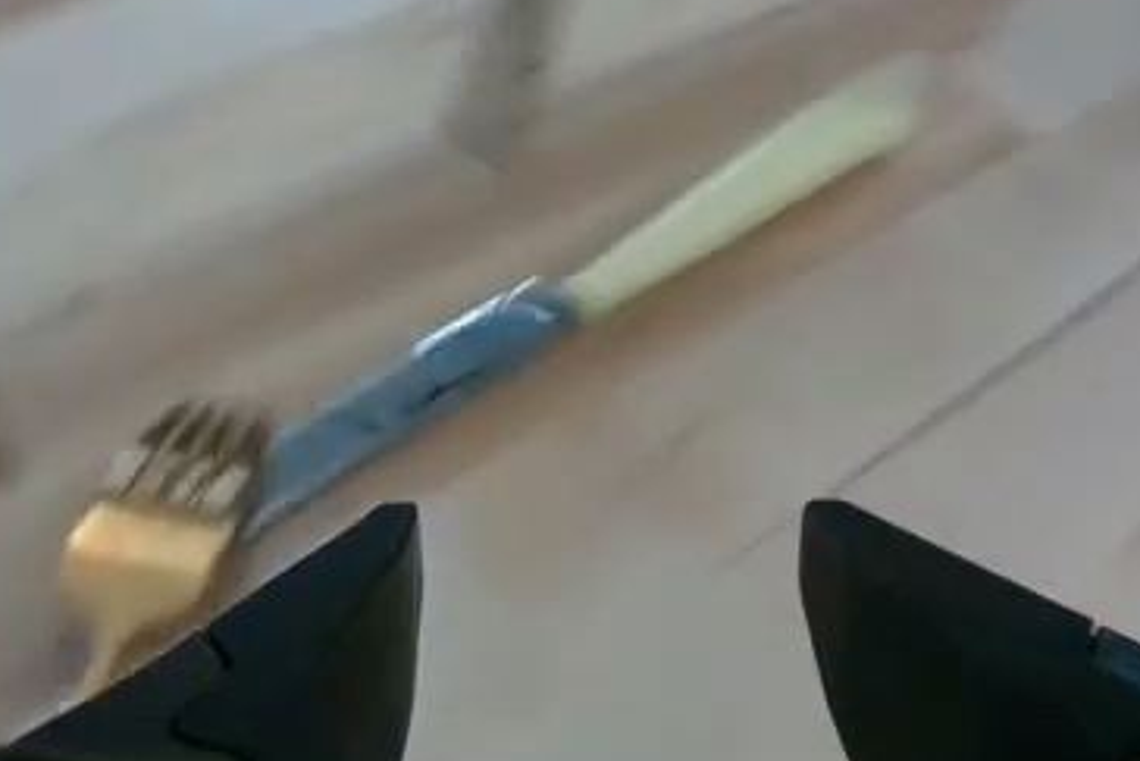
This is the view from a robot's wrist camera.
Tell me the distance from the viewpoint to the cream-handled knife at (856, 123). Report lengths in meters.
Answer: I'd say 0.274 meters.
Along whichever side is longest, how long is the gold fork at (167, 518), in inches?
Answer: It comes to about 2.0 inches.
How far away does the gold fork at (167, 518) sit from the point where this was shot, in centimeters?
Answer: Around 18.1 centimeters.
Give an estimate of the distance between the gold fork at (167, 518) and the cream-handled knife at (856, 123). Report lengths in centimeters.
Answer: Roughly 20.3 centimeters.
